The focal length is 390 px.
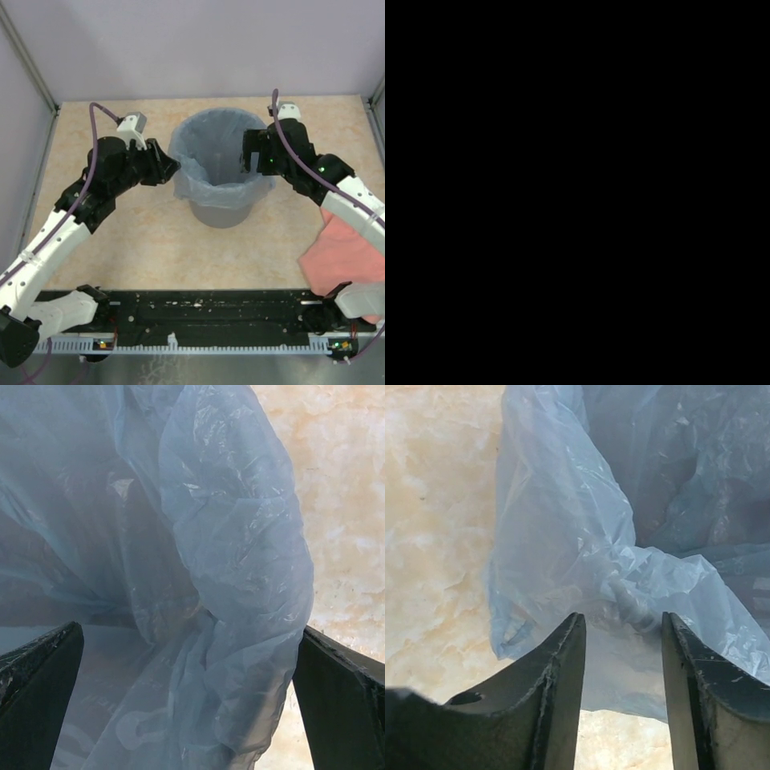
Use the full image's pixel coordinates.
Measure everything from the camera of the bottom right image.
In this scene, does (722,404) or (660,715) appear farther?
(722,404)

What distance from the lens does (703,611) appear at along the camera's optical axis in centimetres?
15.5

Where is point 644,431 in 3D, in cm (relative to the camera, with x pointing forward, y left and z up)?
(32.3, -5.6, 12.2)

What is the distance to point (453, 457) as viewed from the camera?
1.391 feet

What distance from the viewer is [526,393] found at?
0.151 meters

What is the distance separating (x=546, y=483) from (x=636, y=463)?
22.6 cm

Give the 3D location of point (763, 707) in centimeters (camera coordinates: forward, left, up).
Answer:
(6.4, -3.2, -2.2)

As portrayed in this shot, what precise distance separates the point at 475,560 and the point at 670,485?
0.206 metres

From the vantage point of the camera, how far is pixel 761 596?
0.275 m

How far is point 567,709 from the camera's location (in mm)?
105

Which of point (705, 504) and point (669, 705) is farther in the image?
point (705, 504)

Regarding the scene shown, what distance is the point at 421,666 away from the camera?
1.206 ft

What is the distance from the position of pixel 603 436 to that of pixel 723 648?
23.5cm

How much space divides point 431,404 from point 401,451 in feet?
0.213

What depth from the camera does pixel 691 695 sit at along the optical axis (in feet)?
0.278

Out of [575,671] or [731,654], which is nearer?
[575,671]

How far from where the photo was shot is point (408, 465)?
405 millimetres
